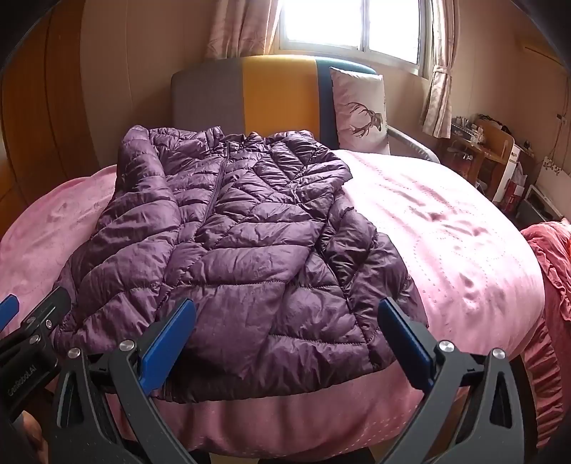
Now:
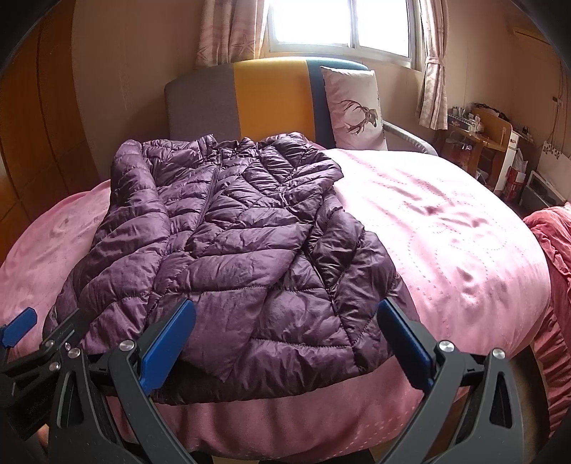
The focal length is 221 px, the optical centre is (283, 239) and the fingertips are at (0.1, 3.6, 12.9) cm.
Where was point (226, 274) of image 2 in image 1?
[244, 267]
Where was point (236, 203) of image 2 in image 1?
[248, 197]
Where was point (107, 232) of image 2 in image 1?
[112, 218]
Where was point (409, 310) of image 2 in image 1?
[419, 311]
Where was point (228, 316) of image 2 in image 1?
[248, 311]
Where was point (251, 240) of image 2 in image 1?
[267, 234]
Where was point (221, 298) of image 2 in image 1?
[240, 293]
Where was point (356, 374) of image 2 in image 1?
[370, 371]
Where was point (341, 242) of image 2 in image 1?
[355, 241]
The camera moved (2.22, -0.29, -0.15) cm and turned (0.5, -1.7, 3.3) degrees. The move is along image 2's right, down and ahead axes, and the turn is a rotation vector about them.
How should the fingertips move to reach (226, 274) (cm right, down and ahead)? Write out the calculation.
In image 1: (244, 267)
Lens distortion: small
Without the rotation = (244, 267) rotated by (-0.5, 1.7, -3.3) degrees = (252, 271)
Disparity in x = 252 - 226 = 26 px
Pixels from centre = 252 - 283 = -31 px
Depth = (focal length · move right - pixels from centre · move ahead) / disparity = (221 · 2.22 - (-31) · (-0.15)) / 26 = (490.62 - 4.65) / 26 = 485.97 / 26 = 18.7 cm
Right of the camera ≈ -5.0 cm
Down from the camera ≈ 3.0 cm
Offset = (right, down, depth) - fingertips = (-5.0, 3.0, 18.7) - (0.1, 3.6, 12.9) = (-5.1, -0.6, 5.8) cm
Is that point where the fingertips would close? no
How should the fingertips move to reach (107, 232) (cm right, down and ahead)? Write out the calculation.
In image 1: (112, 218)
Lens distortion: too large to triangulate
Estimated depth ≈ 20.8 cm
Right of the camera ≈ -21.8 cm
Down from the camera ≈ -0.9 cm
Offset = (right, down, depth) - fingertips = (-21.8, -0.9, 20.8) - (0.1, 3.6, 12.9) = (-21.9, -4.5, 7.9) cm
Is that point where the fingertips would close? no
